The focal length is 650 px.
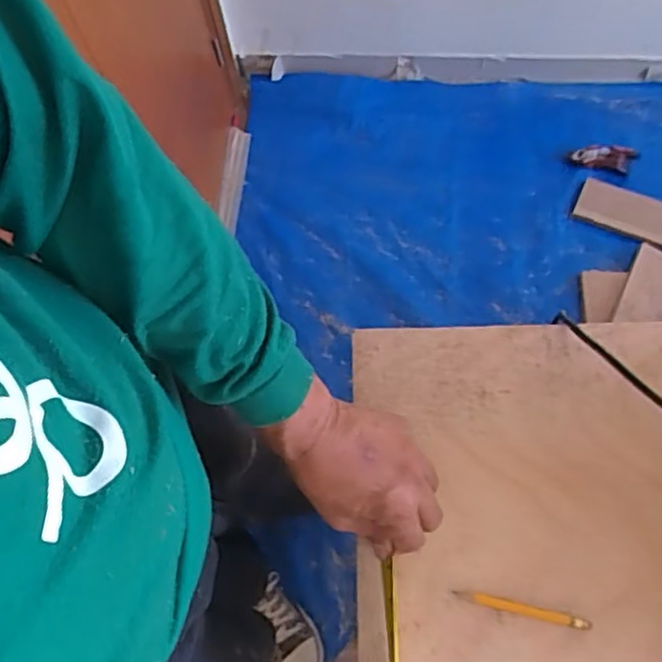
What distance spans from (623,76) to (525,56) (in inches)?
8.85

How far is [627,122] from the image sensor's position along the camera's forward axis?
144.0 cm

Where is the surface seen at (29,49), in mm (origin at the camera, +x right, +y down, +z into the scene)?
(-122, -114, 265)

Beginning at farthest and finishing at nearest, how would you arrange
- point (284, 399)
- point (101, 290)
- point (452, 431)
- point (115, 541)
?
point (452, 431)
point (284, 399)
point (101, 290)
point (115, 541)

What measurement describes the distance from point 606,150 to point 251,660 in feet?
4.021

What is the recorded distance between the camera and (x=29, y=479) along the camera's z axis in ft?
0.708

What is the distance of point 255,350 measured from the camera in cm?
41.5

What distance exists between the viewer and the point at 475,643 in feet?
1.685

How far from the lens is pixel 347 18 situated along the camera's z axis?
1364 mm

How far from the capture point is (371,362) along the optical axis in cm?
61.1

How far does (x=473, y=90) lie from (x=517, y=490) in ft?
3.869

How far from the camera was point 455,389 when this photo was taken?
592 millimetres

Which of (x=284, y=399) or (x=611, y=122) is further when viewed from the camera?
(x=611, y=122)

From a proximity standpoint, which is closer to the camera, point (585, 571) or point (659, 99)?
point (585, 571)

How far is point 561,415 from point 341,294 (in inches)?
33.54

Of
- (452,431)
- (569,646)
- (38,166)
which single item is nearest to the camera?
(38,166)

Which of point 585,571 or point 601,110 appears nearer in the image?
point 585,571

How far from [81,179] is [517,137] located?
1322 mm

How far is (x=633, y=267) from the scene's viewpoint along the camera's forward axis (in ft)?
4.309

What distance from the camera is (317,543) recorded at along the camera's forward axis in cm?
120.0

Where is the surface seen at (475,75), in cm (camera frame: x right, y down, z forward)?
(32.6, -57.8, 147.7)

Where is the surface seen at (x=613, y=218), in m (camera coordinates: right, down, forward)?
(0.587, -0.235, 1.356)

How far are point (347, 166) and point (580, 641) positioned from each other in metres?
1.151
